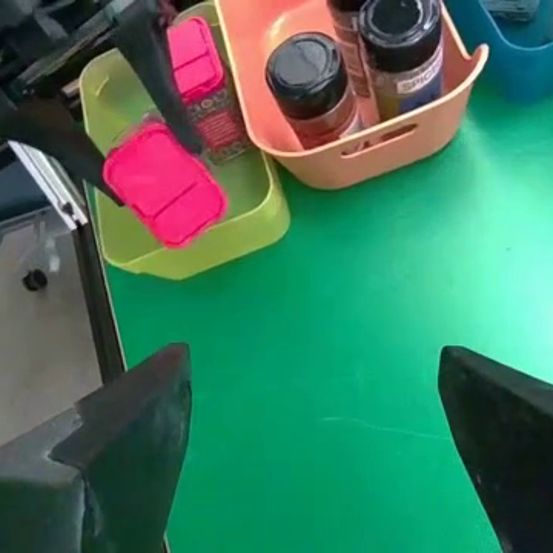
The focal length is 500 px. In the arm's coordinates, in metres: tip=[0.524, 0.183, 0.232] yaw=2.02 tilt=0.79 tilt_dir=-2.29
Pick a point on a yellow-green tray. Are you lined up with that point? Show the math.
Yellow-green tray: at (120, 92)
Spot straight below the gripper: (425, 429)
Gap right in the picture ≈ -0.213 m
Gap up in the picture ≈ 0.274 m
Picture right, in the arm's axes = (cos(yaw), sin(yaw)) = (cos(2.02), sin(2.02)) = (-0.434, 0.901)
Picture up, in the arm's axes = (-sin(yaw), cos(yaw)) = (-0.901, -0.434)
Move = gap right * picture right + gap up * picture up = -0.213 * (-0.434, 0.901) + 0.274 * (-0.901, -0.434) = (-0.154, -0.311) m
Target = tip + move = (0.524, 0.183) + (-0.154, -0.311) = (0.370, -0.128) m
Length of the move = sqrt((-0.154)^2 + (-0.311)^2) = 0.347 m
Lined up (within 0.02 m)? 0.347 >= 0.02, so no
